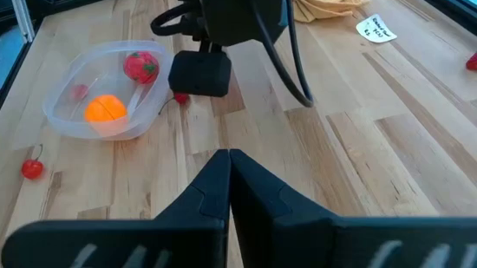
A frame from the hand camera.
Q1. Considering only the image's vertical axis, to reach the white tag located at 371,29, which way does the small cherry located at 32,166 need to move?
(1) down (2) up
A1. 2

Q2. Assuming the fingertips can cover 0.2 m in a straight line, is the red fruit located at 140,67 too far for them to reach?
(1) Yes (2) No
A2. 1

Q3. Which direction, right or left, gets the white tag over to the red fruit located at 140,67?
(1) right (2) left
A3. 2

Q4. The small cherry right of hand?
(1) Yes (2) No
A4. 2

